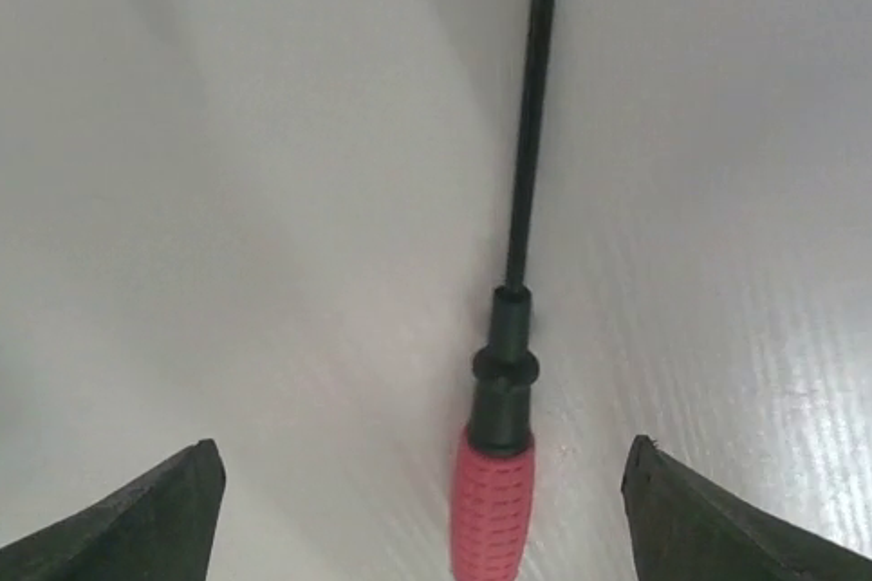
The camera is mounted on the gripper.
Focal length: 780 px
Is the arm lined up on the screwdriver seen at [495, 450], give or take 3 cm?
Nope.

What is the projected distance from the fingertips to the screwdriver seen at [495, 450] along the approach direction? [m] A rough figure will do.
0.03 m or so.

